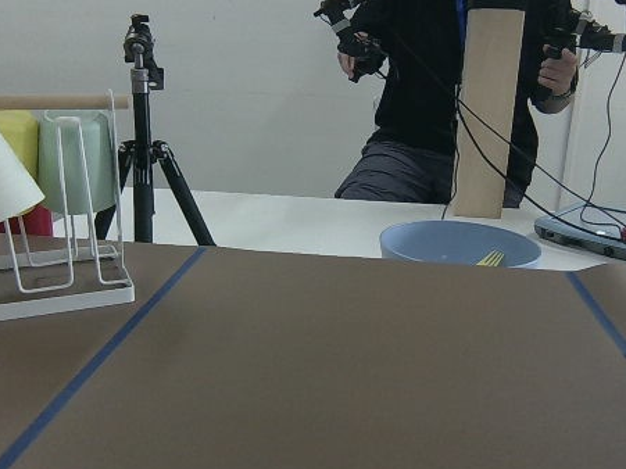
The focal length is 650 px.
The distance between the lens and the point at (597, 142) is 2473 millimetres.
The vector from the point at (597, 142) to the point at (7, 204) has a length of 2401 millimetres.
The camera depth at the point at (365, 300) is 597 millimetres.
In camera coordinates, the point at (385, 185) has a depth of 1476 millimetres.
Measured from the camera, the point at (331, 425) is 403 millimetres away.
The range from the camera to the point at (7, 204) is 505 millimetres.
As the crow flies, the point at (385, 185) to the point at (365, 300) is 904 millimetres.
